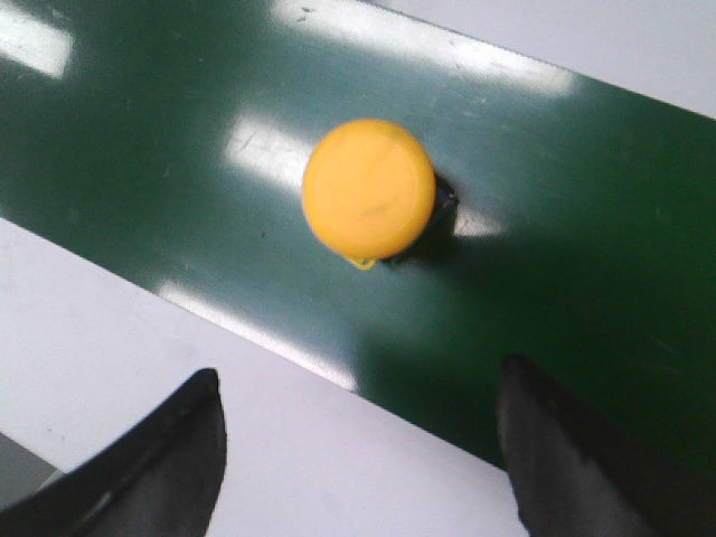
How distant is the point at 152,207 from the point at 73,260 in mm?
121

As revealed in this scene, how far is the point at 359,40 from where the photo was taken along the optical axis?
0.22m

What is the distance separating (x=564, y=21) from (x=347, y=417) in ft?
0.76

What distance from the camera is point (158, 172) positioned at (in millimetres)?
242

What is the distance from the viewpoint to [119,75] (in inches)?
9.62

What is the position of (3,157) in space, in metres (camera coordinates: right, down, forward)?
(-0.166, -0.046, 0.256)

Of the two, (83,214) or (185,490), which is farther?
(83,214)

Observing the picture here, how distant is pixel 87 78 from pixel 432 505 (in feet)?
0.88

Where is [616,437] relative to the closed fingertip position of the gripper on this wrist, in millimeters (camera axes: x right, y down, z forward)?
(37, -5, -35)

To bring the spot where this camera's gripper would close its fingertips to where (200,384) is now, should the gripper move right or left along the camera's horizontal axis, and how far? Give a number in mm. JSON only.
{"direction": "left", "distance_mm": 31}

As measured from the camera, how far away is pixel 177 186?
240 mm

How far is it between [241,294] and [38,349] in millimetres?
181

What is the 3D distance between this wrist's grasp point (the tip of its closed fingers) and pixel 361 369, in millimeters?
109

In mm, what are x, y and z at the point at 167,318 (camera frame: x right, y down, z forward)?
(-113, 36, 320)

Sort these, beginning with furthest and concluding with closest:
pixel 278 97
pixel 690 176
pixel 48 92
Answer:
1. pixel 48 92
2. pixel 278 97
3. pixel 690 176

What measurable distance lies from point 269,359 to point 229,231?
100mm

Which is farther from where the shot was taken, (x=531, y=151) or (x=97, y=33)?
(x=97, y=33)

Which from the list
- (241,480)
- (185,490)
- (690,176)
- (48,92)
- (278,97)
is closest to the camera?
(185,490)

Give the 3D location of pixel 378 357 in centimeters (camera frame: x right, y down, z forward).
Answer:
(0.7, 4.1, 22.3)

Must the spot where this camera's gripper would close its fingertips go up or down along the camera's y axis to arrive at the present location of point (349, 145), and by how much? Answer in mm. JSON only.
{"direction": "up", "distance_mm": 61}

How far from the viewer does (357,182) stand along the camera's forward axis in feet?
0.47

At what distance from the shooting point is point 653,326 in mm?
200

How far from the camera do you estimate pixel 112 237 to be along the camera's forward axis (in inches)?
9.74

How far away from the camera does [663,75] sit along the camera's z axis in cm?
26.3

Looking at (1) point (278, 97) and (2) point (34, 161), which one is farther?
(2) point (34, 161)

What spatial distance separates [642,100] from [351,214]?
12.6 centimetres

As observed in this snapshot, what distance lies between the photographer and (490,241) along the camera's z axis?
21.2cm
